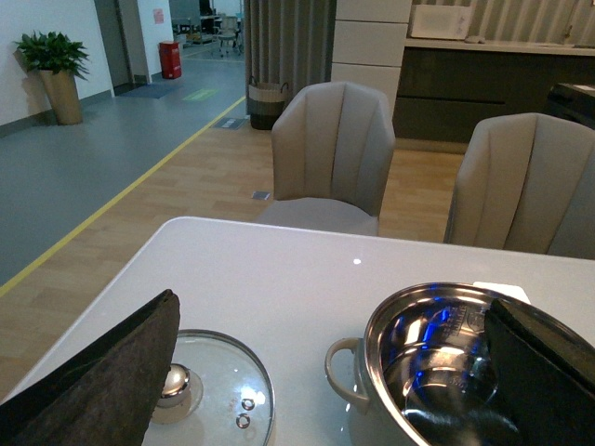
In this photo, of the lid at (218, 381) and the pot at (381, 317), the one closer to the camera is the pot.
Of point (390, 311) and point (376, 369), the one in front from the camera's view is point (376, 369).
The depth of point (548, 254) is 118.0 cm.
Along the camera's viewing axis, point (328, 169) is 157.0 cm out.
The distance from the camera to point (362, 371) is 35.4 cm.
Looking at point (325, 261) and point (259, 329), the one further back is point (325, 261).
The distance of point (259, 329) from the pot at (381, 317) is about 23.4 cm.
